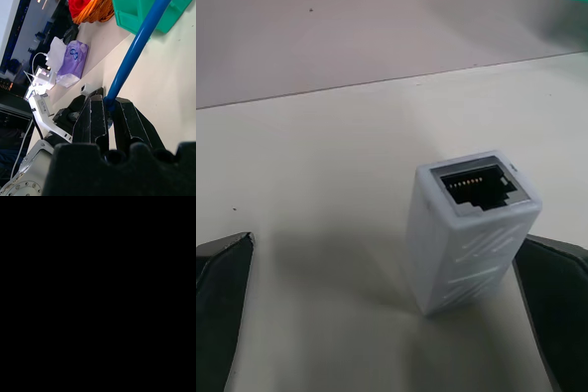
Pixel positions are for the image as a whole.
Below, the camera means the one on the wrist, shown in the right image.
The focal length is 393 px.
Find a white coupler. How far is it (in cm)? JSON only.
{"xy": [471, 231], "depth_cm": 7.5}
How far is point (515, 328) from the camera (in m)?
0.094
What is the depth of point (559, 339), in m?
0.076
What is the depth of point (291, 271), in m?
0.103
